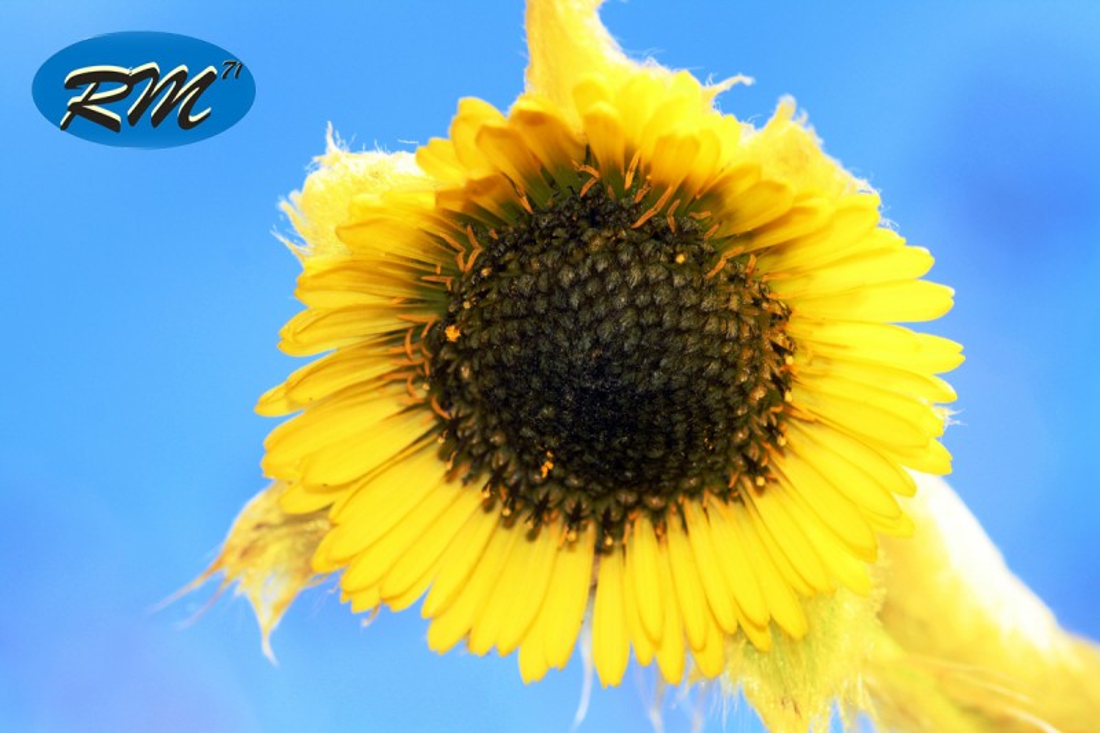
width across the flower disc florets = 2.2 centimeters
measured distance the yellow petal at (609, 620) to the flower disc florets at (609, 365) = 1.7 centimeters
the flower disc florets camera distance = 8.5 centimeters
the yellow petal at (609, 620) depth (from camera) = 9.0 centimeters
